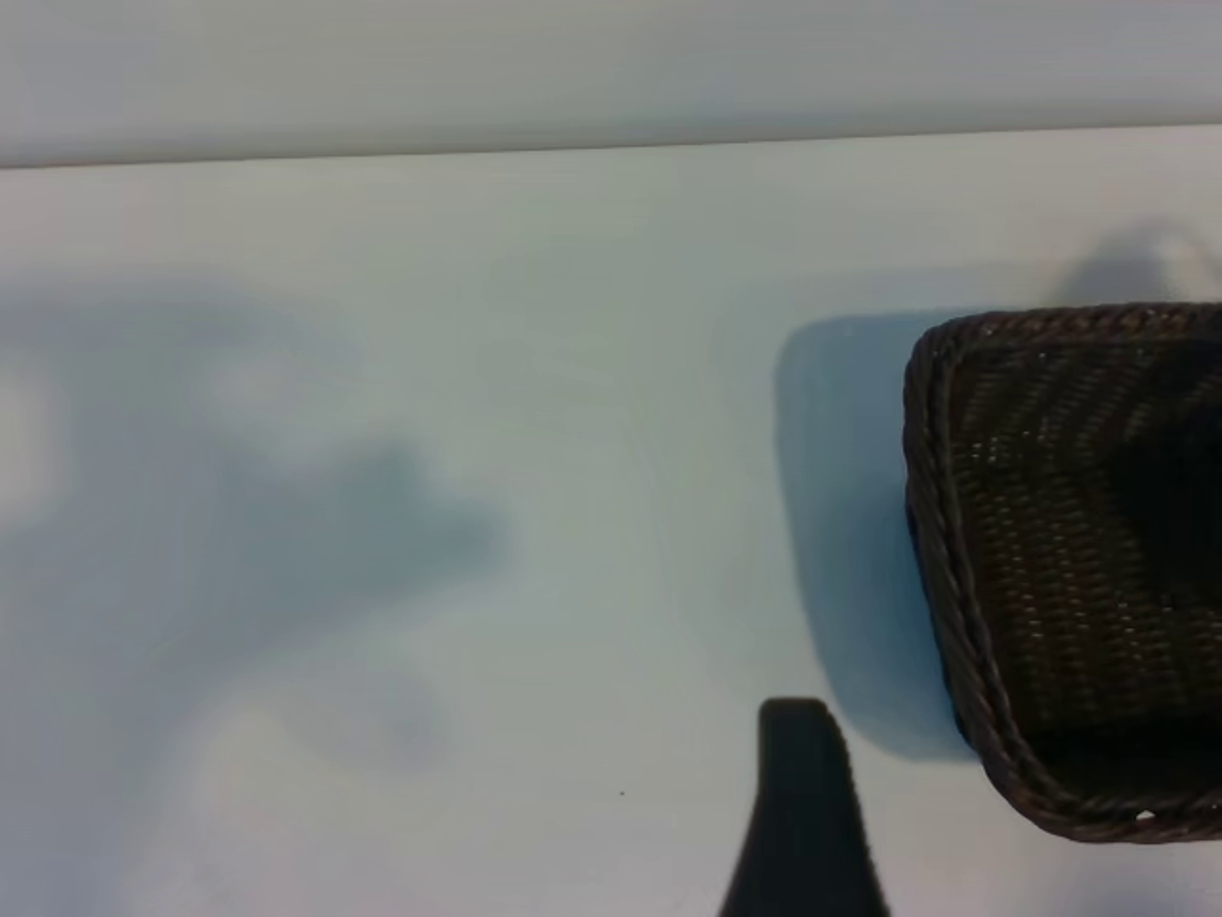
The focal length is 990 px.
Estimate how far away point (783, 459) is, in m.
0.478
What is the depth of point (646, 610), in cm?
43.5
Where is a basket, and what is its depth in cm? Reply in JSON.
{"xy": [1062, 428], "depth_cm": 48.3}
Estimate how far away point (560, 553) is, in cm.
44.3
